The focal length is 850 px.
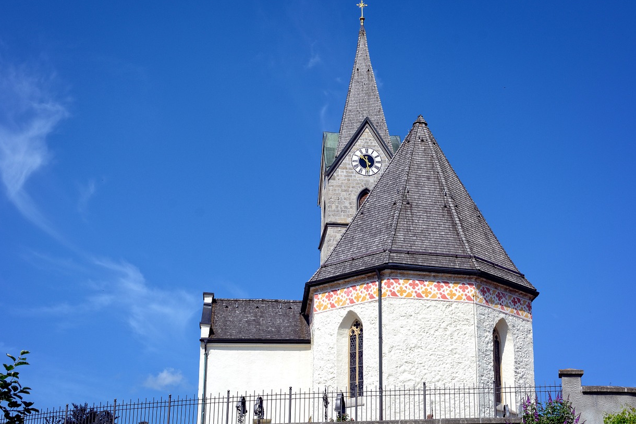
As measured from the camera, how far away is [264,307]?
3341cm

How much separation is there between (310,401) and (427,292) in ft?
17.3

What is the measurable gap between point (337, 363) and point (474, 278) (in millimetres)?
4956

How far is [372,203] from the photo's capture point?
2956cm

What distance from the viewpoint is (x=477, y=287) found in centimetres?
2580

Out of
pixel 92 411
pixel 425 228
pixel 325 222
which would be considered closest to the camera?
pixel 92 411

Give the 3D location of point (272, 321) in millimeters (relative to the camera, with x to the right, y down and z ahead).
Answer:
(-1719, 4174, 32350)

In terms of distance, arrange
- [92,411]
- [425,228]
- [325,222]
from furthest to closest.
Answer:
[325,222]
[425,228]
[92,411]

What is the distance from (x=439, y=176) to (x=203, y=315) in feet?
34.4

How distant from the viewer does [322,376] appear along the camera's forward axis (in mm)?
26473

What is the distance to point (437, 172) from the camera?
29.4m

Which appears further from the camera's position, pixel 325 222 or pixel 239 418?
pixel 325 222

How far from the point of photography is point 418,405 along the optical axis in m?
24.3

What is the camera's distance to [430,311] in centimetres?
2536

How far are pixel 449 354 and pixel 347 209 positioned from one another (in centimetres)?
2189

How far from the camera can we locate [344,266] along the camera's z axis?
27090mm

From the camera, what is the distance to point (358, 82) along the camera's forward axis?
174 feet

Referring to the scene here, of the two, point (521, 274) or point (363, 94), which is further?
point (363, 94)

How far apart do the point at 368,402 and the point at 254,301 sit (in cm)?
985

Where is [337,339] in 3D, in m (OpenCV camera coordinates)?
(0.59, 3.98, 26.53)

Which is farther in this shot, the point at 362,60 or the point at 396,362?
the point at 362,60

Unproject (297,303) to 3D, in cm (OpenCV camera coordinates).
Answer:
(-79, 361, 3354)

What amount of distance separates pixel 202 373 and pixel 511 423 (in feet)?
43.8
